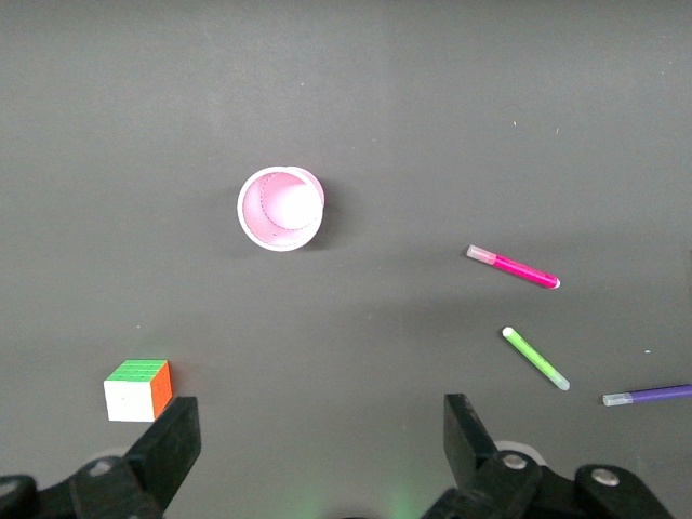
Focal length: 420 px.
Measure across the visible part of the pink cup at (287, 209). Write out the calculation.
Actual size: about 9.0 cm
Edge pixels: (238, 209), (322, 209)
Apparent size = 322 - 238 = 84 px
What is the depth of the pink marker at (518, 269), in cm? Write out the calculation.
Actual size: about 13.0 cm
Edge pixels: (468, 251), (559, 284)
Apparent size = sqrt((559 - 468)^2 + (284 - 251)^2) = 97 px
Depth = focal length * actual size / apparent size = 420 * 13.0 / 97 = 56.3 cm
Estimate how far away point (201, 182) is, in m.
0.527
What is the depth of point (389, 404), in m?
0.610
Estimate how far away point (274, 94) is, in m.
0.500
